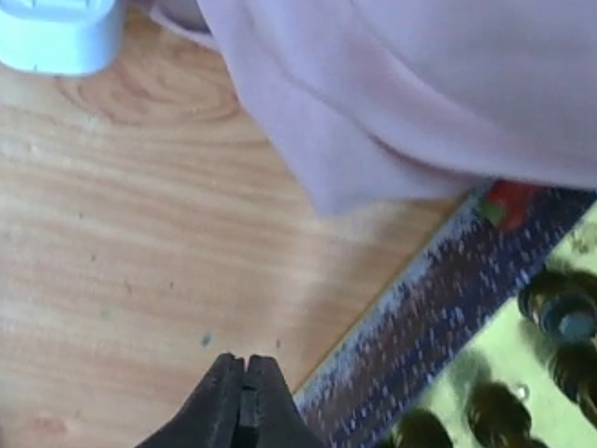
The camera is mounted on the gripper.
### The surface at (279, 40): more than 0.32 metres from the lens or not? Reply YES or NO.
NO

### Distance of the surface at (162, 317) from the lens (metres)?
0.218 metres

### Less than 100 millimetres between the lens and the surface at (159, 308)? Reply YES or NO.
NO

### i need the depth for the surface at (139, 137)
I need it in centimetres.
20.5 centimetres

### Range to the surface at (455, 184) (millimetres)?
194 millimetres

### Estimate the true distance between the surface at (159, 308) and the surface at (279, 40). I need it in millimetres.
93 millimetres

